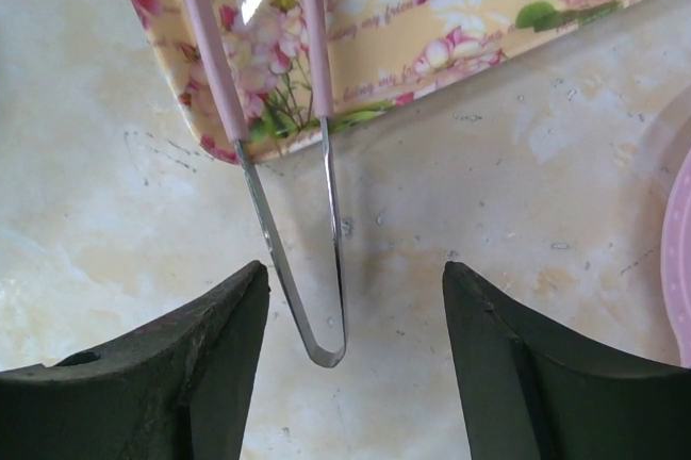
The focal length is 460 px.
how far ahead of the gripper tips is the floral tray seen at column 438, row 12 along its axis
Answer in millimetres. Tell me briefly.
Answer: Roughly 88mm ahead of the tips.
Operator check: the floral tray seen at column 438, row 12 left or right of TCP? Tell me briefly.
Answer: Right.
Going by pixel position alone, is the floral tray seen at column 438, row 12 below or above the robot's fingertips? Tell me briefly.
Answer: In the camera image, the floral tray seen at column 438, row 12 is above the robot's fingertips.
